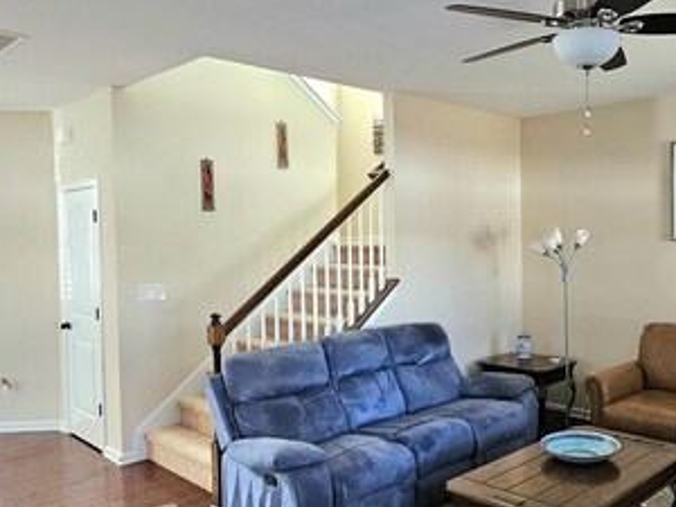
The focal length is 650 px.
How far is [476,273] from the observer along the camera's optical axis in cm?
540

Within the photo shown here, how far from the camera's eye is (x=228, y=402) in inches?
144

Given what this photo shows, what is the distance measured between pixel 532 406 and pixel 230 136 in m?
3.25

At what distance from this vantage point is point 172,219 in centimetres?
522

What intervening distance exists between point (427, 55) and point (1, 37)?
87.7 inches

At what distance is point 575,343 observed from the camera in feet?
17.4

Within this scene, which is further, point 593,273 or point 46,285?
point 46,285

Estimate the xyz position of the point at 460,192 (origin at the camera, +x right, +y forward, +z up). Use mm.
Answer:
(1030, 5281, 504)

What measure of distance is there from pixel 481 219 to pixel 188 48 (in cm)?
275

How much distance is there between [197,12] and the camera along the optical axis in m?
3.17

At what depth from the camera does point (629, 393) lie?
4.18 m

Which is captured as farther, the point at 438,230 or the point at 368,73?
the point at 438,230

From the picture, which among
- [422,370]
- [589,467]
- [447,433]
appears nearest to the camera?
[589,467]

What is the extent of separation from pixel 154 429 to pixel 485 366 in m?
2.54

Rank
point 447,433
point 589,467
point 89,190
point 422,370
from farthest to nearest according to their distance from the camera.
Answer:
point 89,190, point 422,370, point 447,433, point 589,467

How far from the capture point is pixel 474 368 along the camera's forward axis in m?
5.33

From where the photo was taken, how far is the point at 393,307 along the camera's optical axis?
15.8 ft

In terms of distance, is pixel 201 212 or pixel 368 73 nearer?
pixel 368 73

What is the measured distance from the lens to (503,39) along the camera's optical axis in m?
3.41

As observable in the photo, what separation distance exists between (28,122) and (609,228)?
4.96 meters

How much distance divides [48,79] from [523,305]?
4.08 metres

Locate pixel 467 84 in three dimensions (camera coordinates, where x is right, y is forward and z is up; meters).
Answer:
(0.92, 4.48, 1.19)

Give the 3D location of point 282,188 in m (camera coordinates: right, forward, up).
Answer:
(-0.45, 5.94, 0.58)
